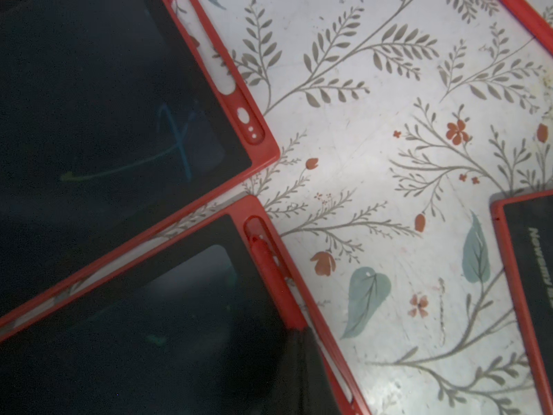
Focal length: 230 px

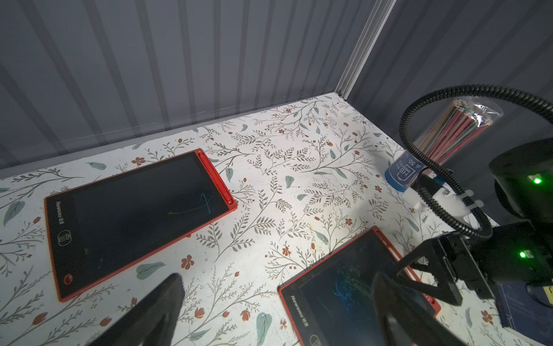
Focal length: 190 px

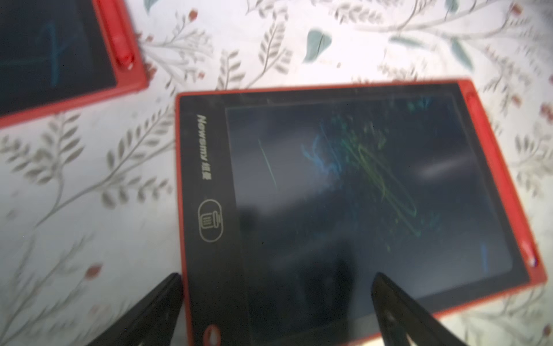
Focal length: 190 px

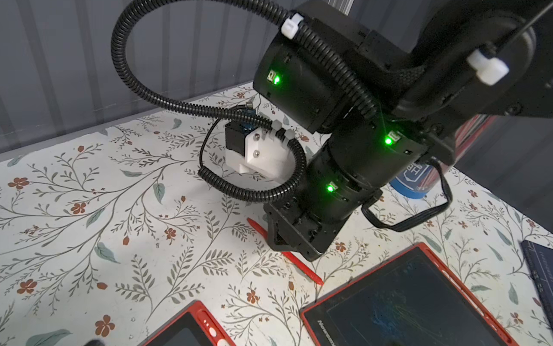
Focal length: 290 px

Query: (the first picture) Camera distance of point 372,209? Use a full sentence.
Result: The estimated depth of point 372,209 from the camera is 4.4 inches.
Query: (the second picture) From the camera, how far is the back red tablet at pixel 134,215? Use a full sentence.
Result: From the lens, the back red tablet at pixel 134,215 is about 11.1 inches away.
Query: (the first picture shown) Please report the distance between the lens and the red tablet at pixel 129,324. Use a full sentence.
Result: The distance from the camera to the red tablet at pixel 129,324 is 4.3 inches.
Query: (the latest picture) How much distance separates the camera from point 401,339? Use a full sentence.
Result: As far as I can tell, point 401,339 is 12.4 inches from the camera.
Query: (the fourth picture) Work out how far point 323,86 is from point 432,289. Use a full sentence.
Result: The distance of point 323,86 from point 432,289 is about 12.0 inches.
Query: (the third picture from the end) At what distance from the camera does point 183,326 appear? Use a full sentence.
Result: The distance from the camera to point 183,326 is 8.8 inches.
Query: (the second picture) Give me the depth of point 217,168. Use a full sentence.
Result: The range from the camera to point 217,168 is 14.5 inches.
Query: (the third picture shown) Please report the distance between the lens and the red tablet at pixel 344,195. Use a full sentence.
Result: The z-distance from the camera to the red tablet at pixel 344,195 is 4.7 inches.
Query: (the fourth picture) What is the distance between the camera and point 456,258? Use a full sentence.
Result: Point 456,258 is at a depth of 16.8 inches.
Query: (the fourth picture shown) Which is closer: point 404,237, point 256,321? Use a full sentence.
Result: Of point 404,237 and point 256,321, the camera is closer to point 256,321.
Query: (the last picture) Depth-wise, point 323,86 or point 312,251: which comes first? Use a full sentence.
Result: Looking at point 323,86 and point 312,251, the camera sits closer to point 323,86.
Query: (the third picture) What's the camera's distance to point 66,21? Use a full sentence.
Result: Measured from the camera, point 66,21 is 4.5 inches away.
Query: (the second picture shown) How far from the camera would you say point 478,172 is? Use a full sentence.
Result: The depth of point 478,172 is 19.8 inches.
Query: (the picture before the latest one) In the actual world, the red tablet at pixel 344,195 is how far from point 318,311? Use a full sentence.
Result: The distance from the red tablet at pixel 344,195 to point 318,311 is 2.4 inches.
